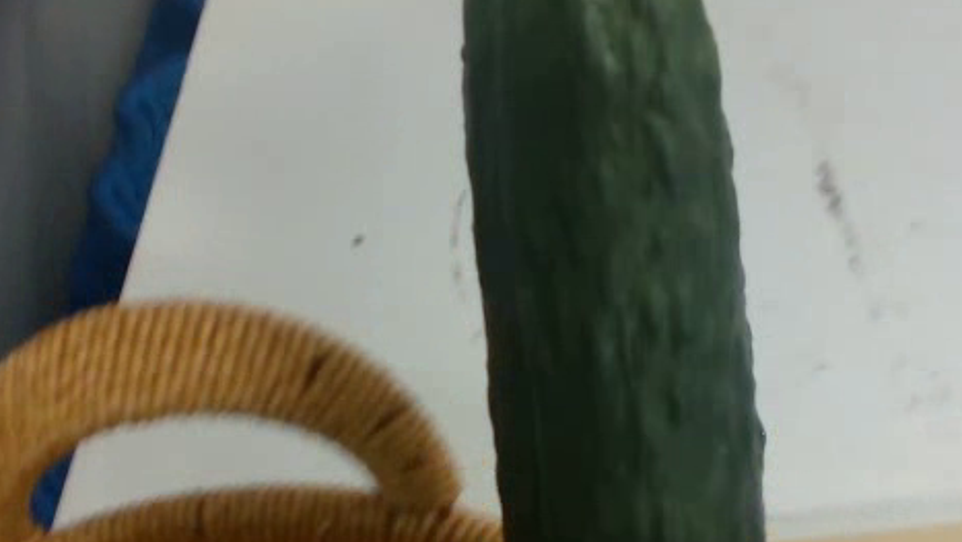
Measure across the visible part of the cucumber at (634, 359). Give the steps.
True size ≈ 2.9 cm
Edge pixels: (488, 375), (751, 348)
Apparent size = √((751 - 488)² + (375 - 348)²) = 264 px
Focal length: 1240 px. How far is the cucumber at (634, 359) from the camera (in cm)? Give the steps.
Depth = focal length × true size / apparent size = 1240 × 2.9 / 264 = 13.6 cm
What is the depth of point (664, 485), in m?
0.131
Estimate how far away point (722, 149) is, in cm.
13.2
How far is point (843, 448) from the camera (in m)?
0.362
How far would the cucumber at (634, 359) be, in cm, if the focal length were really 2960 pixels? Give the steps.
Depth = focal length × true size / apparent size = 2960 × 2.9 / 264 = 32.5 cm
